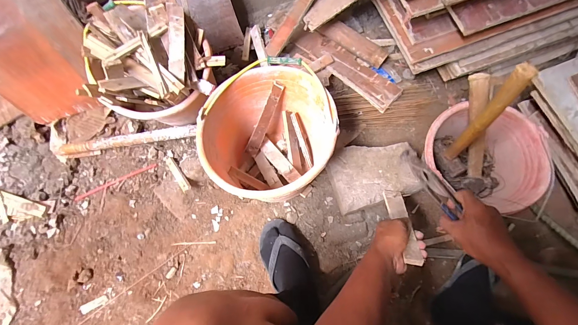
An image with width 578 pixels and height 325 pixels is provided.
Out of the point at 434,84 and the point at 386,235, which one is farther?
the point at 434,84

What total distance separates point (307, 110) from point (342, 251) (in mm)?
384

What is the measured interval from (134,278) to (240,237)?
0.964ft

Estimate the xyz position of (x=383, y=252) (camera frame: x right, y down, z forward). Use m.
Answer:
(0.150, 0.143, 0.413)

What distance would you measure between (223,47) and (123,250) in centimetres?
68.1

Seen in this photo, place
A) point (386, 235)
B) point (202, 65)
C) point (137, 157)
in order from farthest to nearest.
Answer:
1. point (137, 157)
2. point (202, 65)
3. point (386, 235)

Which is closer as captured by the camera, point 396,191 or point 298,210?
point 396,191

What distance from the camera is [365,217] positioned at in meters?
0.715

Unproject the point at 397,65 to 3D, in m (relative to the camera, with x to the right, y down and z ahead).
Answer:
(0.359, -0.321, 0.858)

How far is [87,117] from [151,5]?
44.8cm

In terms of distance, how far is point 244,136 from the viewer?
71.6 cm

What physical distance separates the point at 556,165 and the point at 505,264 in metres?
0.516

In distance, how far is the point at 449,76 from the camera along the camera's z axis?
0.777 metres

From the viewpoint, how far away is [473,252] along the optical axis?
0.390 metres

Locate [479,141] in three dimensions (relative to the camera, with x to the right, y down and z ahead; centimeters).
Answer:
(44.1, -4.8, 60.1)

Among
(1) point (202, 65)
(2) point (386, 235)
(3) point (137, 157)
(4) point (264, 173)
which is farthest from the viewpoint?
(3) point (137, 157)

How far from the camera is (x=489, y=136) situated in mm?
672

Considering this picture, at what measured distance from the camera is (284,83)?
25.10 inches

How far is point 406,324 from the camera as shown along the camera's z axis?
646 millimetres

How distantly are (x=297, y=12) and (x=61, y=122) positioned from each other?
0.815 m

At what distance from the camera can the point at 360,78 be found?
2.590ft

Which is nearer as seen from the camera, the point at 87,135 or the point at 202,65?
the point at 202,65

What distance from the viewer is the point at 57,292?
669mm
